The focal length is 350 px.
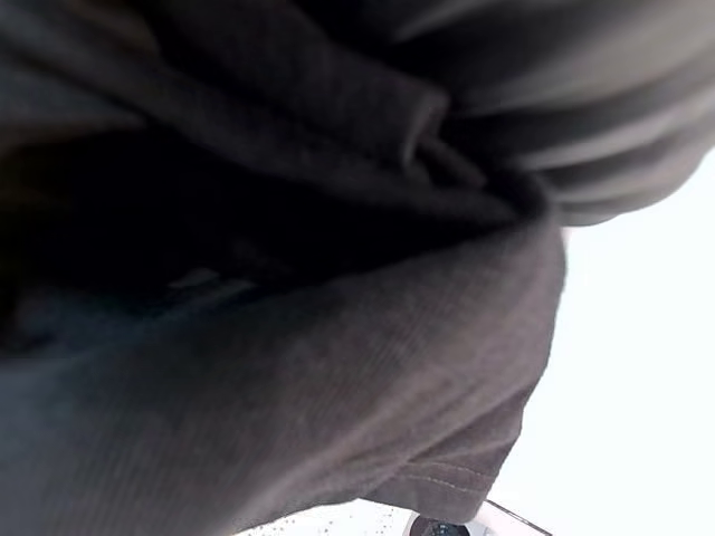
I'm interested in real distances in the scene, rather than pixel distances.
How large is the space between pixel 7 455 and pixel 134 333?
24 mm

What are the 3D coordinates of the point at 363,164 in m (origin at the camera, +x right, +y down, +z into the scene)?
(0.000, -0.024, 0.069)

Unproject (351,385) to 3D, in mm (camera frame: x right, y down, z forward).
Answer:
(-3, 19, 68)

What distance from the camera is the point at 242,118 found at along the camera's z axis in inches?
2.63

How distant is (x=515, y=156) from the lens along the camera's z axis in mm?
75

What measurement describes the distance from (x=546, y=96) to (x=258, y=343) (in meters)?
0.072

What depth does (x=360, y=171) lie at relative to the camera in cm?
6.9

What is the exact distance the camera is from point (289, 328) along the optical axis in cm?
6.3

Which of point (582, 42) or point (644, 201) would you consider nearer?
point (582, 42)

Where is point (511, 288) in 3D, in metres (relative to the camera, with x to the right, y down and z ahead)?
(0.031, 0.000, 0.074)

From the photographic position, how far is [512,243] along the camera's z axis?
2.83 inches

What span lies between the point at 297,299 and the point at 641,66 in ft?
0.257

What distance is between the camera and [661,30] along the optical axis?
0.060 metres

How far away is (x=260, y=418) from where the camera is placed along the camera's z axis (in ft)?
0.197

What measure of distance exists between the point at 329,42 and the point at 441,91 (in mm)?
23

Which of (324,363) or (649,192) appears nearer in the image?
(324,363)

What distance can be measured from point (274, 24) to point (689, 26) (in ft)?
0.241

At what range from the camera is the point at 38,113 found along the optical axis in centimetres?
5.9

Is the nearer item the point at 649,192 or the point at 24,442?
the point at 24,442

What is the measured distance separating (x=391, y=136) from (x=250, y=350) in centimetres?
4.7

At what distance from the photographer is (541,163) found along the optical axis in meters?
0.077
